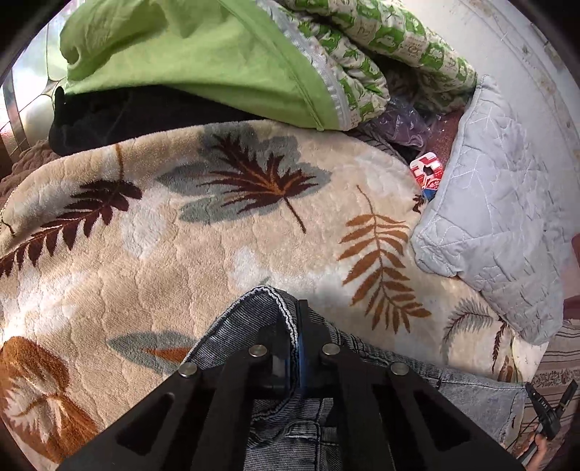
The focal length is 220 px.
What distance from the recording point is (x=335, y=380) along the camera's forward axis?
0.215 feet

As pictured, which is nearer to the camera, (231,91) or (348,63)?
(231,91)

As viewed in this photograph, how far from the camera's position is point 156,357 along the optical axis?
0.382 feet

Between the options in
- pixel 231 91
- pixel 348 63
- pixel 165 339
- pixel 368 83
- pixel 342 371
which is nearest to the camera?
pixel 342 371

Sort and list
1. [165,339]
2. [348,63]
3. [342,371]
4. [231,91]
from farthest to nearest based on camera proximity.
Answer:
[348,63] → [231,91] → [165,339] → [342,371]

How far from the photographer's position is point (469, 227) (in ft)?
0.720

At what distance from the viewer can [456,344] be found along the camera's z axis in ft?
0.754

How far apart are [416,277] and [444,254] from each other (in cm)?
6.2

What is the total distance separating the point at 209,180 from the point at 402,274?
23.0 cm

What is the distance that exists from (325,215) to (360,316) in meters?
0.105

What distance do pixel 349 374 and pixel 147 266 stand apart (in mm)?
147

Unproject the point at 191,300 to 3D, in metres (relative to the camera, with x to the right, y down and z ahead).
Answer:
(-0.069, 0.036, 0.144)

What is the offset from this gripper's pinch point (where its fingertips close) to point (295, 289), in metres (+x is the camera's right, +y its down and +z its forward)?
(0.006, -0.002, 0.046)

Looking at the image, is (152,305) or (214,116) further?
(214,116)

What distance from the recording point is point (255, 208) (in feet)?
0.643

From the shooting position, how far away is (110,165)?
0.124 m

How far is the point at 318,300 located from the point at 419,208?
0.791 ft

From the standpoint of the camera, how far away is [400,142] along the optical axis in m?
0.336

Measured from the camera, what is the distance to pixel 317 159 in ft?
0.807

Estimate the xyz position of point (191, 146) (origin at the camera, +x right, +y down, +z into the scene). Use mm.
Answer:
(-83, -88, 163)

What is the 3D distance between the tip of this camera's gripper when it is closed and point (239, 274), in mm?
53

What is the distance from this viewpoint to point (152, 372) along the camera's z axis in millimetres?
110

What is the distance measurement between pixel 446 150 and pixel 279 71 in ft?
1.096

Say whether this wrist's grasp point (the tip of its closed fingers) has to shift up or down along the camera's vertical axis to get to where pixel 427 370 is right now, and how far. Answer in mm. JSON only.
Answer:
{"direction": "down", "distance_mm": 76}

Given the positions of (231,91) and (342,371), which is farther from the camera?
(231,91)

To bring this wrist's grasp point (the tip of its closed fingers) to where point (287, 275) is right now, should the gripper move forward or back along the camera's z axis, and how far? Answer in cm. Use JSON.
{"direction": "forward", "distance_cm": 4.9}

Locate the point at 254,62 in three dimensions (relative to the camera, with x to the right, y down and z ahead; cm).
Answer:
(-3.0, -16.1, 14.0)
